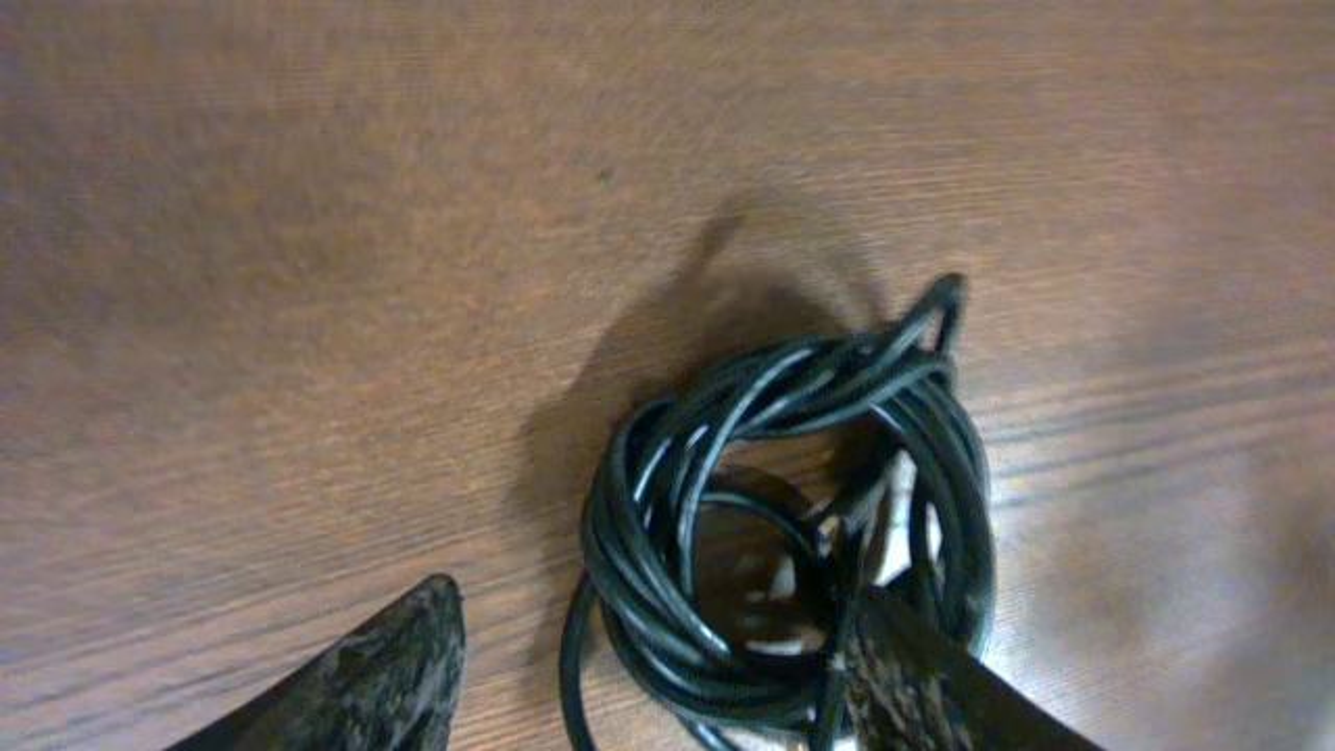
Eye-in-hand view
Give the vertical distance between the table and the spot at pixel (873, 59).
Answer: The spot at pixel (873, 59) is 0.0 cm above the table.
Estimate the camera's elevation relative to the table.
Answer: The camera is 17.8 cm above the table.
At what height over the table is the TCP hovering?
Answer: The fingertips are 8.7 cm off the table.
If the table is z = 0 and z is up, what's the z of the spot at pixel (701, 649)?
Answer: Relative to the table, the height of the spot at pixel (701, 649) is 2.7 cm.
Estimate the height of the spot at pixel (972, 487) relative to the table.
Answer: Relative to the table, the height of the spot at pixel (972, 487) is 2.7 cm.
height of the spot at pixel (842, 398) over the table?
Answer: The spot at pixel (842, 398) is 2.9 cm above the table.
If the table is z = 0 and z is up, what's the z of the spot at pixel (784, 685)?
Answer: Measured up from the table, the spot at pixel (784, 685) is at 2.9 cm.
